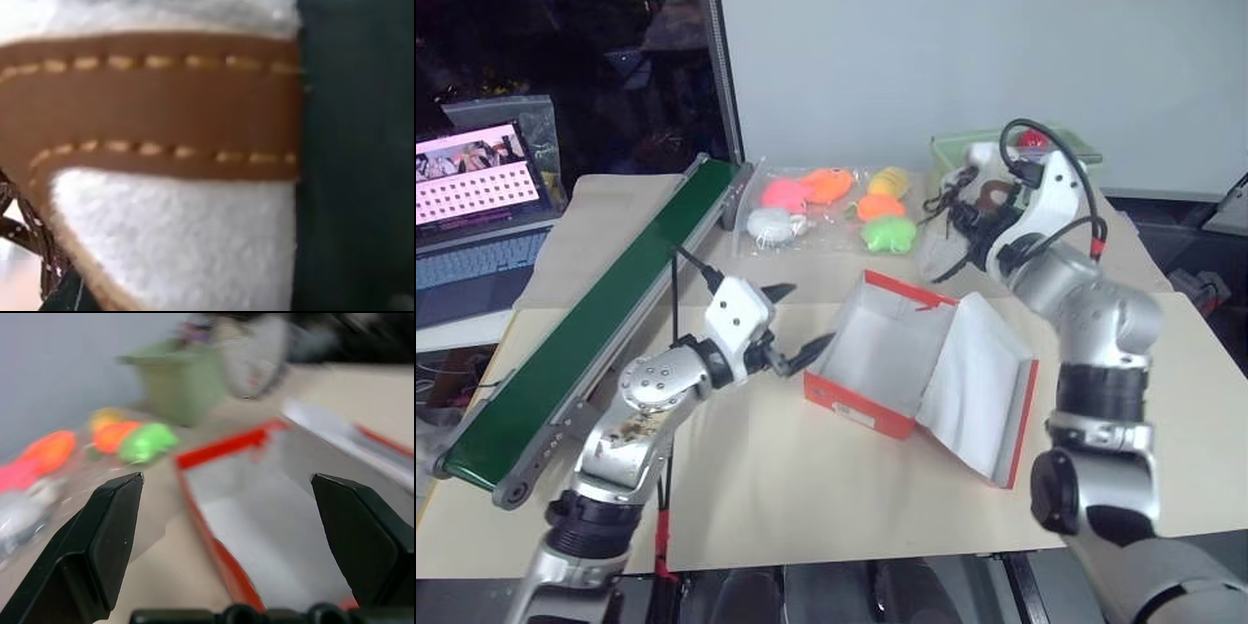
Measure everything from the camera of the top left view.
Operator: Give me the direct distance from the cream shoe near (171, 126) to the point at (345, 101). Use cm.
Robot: Somewhere around 1.8 centimetres.
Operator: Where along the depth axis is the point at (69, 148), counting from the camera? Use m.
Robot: 0.060 metres, roughly.
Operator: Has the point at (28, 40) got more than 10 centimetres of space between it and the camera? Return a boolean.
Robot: false
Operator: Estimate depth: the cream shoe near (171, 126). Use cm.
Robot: The camera is 5.8 centimetres from the cream shoe near (171, 126).
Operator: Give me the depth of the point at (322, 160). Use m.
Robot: Maybe 0.061 metres.
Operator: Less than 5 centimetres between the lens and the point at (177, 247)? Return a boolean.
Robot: false
